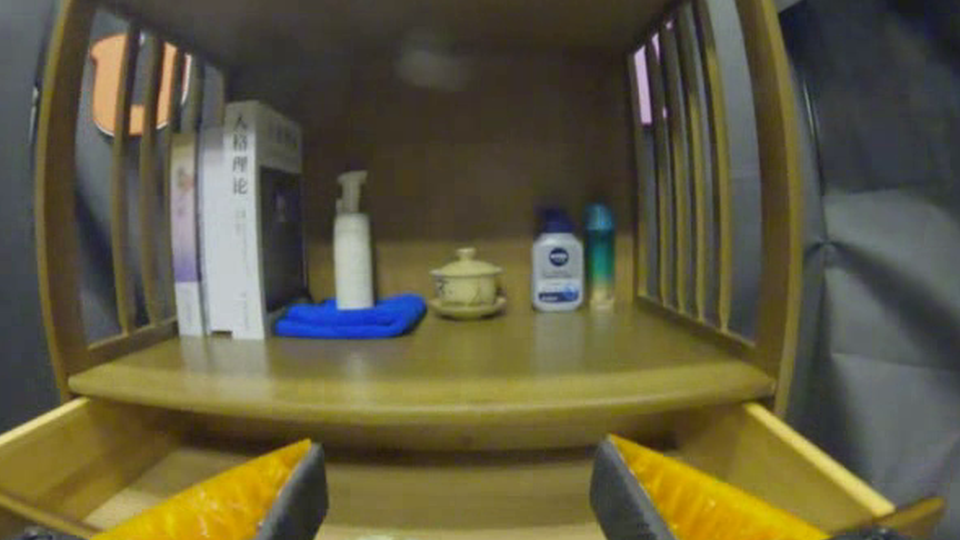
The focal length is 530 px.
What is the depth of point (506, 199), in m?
0.650
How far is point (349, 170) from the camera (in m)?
0.647
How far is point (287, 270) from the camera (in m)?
0.583
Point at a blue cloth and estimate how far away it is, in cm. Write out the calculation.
Pixel: (328, 322)
Edges: (275, 326), (425, 313)
Apparent size = √((425 - 275)² + (326 - 313)²) = 151 px
Actual size ≈ 15.8 cm
Depth = focal length · actual size / apparent size = 530 · 15.8 / 151 = 55.5 cm
